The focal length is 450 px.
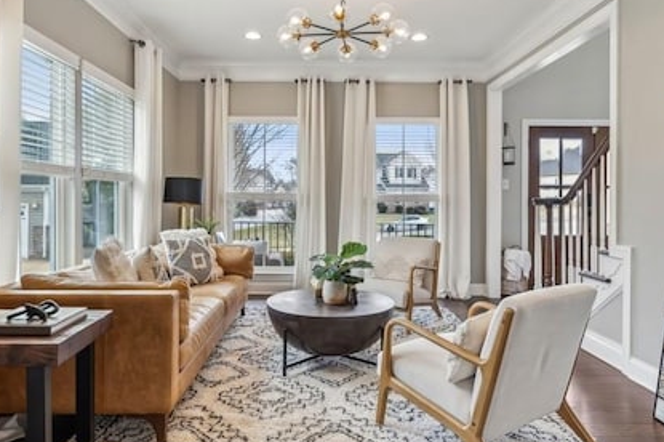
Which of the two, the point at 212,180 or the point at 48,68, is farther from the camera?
the point at 212,180

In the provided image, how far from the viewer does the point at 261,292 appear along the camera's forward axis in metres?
5.78

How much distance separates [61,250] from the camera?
11.1 feet

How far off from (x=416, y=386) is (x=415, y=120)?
4.11m

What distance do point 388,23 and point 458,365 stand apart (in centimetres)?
226

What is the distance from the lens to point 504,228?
6.30 m

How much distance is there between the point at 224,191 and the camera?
18.5ft

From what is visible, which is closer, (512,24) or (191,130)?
(512,24)

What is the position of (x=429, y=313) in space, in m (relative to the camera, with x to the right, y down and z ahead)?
(1.01, 0.96, 4.77)

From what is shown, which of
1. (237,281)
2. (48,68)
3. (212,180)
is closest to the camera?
(48,68)

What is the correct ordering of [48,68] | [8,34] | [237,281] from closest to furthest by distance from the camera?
1. [8,34]
2. [48,68]
3. [237,281]

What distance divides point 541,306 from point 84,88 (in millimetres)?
3608

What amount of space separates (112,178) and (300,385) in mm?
2543

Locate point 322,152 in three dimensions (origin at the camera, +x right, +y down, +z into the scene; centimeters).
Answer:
(-12, -83, 555)

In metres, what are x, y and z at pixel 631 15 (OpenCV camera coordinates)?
(2.05, -1.41, 3.13)

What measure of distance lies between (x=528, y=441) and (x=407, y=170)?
389 cm

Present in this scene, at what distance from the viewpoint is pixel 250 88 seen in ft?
18.7

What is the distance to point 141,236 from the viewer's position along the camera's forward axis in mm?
4417

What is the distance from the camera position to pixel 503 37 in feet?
15.5

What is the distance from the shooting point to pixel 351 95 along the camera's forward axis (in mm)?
5588

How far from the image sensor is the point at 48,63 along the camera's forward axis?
314 cm

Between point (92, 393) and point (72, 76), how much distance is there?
2.51 metres

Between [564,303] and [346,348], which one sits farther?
[346,348]
